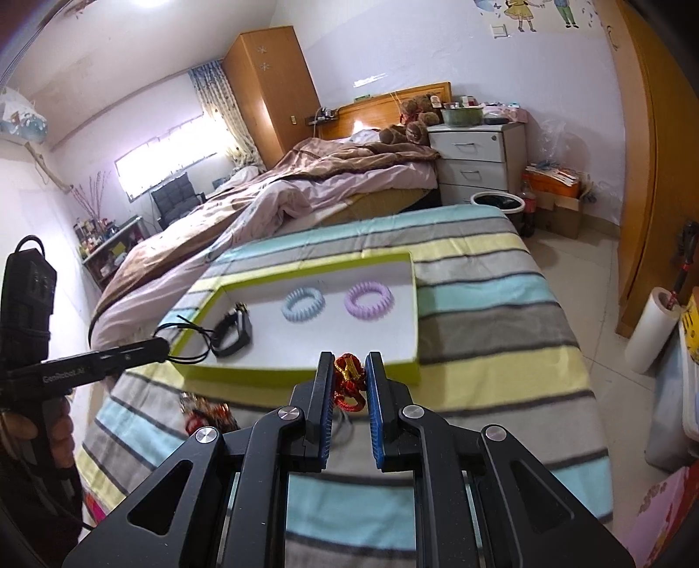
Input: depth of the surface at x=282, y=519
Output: 1.6 inches
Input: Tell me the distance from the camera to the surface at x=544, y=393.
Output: 5.9 inches
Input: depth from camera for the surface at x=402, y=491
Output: 5.3 inches
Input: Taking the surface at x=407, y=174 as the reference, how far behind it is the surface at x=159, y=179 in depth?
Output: 42.8 inches
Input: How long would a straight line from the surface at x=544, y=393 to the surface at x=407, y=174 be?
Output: 44.7 inches
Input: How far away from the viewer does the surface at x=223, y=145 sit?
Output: 96.9 inches
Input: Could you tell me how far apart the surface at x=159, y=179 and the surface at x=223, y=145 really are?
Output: 32.2 inches
